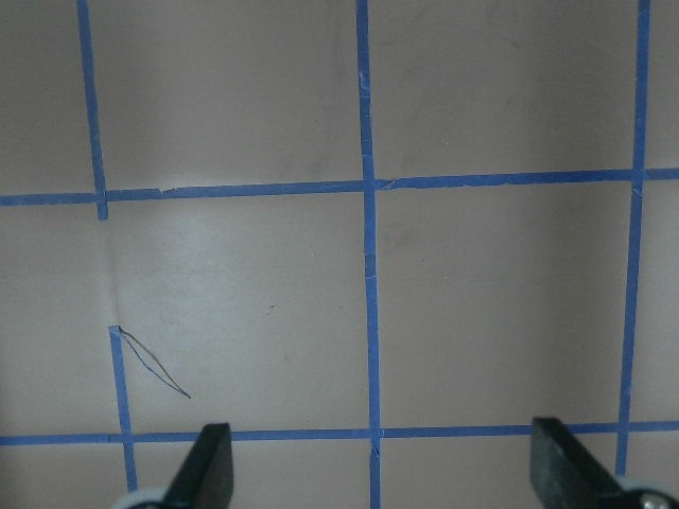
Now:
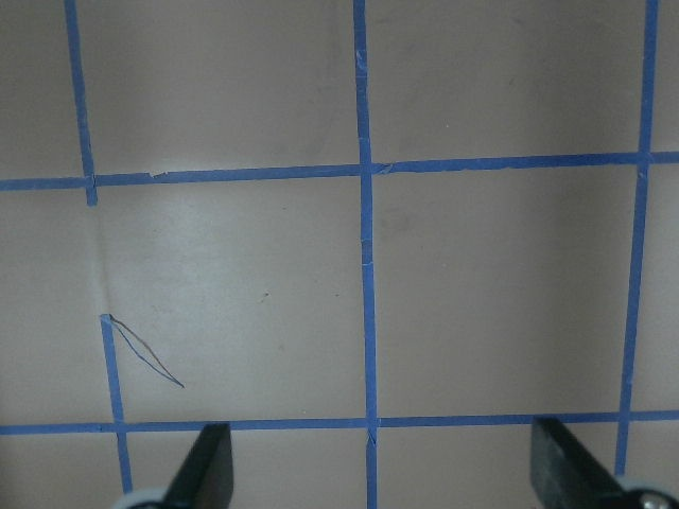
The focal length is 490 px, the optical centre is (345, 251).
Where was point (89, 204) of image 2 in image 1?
[100, 218]
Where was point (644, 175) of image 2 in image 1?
[638, 191]
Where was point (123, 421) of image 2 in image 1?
[130, 432]
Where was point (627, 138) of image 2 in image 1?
[621, 155]
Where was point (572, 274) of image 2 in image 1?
[570, 286]
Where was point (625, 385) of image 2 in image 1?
[623, 396]
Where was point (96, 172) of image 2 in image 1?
[107, 187]
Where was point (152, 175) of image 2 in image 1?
[161, 191]
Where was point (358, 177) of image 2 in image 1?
[361, 193]
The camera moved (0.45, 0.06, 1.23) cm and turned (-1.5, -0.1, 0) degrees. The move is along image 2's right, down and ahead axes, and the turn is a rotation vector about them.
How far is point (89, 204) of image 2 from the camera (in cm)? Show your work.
In image 1: (100, 218)
Lens distortion: small
Without the rotation = (100, 218) rotated by (1.5, 0.1, 0) degrees = (101, 205)
Parallax in x = 101 - 89 = 12 px
Pixels from centre = 101 - 345 = -244 px
Depth = (focal length · move right - pixels from centre · move ahead) / parallax = (490 · 0.45 - (-244) · 1.23) / 12 = (220.5 - (-300.12)) / 12 = 520.62 / 12 = 43.4 cm
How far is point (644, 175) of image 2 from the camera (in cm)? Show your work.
In image 1: (638, 191)
Lens distortion: small
Without the rotation = (638, 191) rotated by (1.5, 0.1, 0) degrees = (640, 178)
Parallax in x = 640 - 644 = -4 px, too small to triangulate
Estimated depth ≈ 42.6 cm
